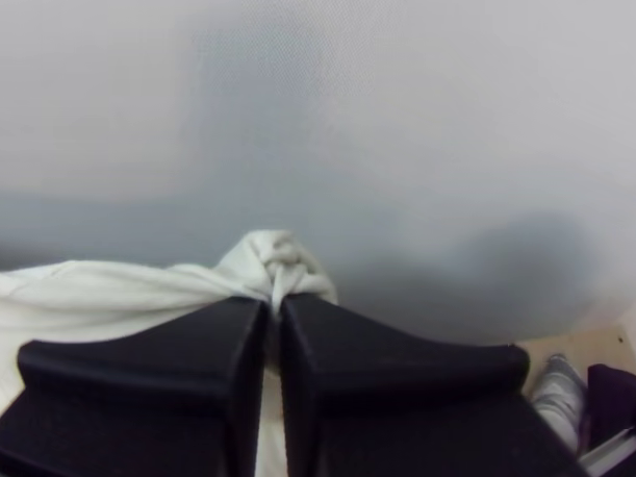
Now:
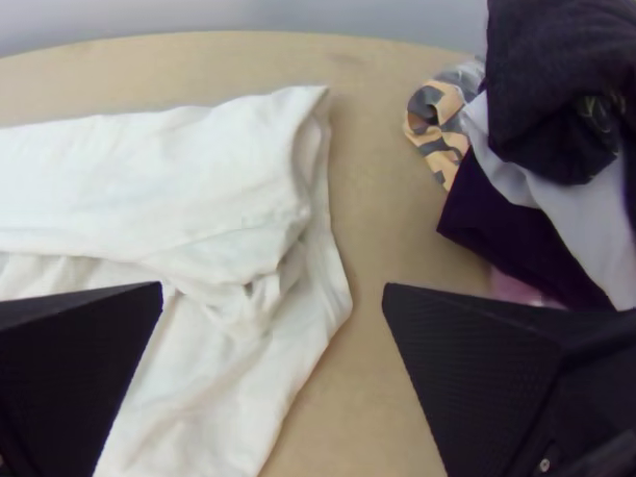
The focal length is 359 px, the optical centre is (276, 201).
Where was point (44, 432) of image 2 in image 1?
on the gripper
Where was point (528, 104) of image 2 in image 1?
moved
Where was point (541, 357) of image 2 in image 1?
on the gripper
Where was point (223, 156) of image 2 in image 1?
out of view
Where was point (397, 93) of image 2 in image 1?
hidden
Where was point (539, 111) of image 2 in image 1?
moved
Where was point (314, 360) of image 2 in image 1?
out of view
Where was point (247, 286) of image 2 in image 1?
out of view
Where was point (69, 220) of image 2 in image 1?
out of view
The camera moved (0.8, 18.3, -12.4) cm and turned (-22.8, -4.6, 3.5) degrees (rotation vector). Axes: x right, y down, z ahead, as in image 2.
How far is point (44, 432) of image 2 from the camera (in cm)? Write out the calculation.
Same point in image 1: it moves with the camera, so can't triangulate
Depth ~ 4.7 cm
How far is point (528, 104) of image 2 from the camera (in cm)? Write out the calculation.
Same point in image 1: it moved, so can't triangulate
Depth ~ 11.6 cm
